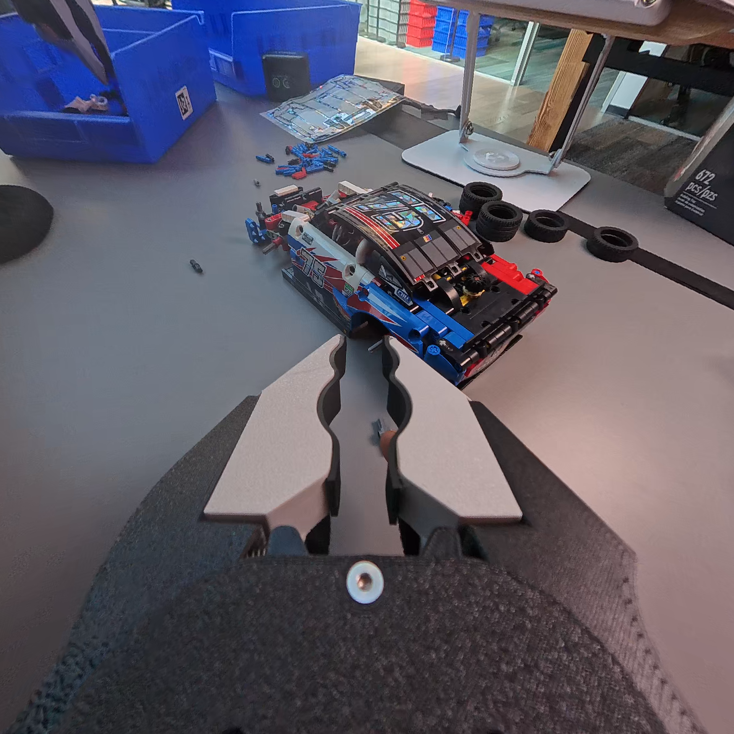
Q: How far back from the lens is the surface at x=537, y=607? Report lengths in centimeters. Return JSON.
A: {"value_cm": 4.7}
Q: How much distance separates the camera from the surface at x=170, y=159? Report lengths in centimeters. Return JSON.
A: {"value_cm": 40.7}
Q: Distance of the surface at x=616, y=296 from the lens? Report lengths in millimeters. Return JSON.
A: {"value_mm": 280}
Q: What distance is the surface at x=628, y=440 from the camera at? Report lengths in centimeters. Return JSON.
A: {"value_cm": 19.9}
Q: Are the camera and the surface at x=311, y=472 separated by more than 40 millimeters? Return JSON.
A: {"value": true}
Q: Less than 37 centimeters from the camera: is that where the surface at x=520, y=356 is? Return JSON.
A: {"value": true}
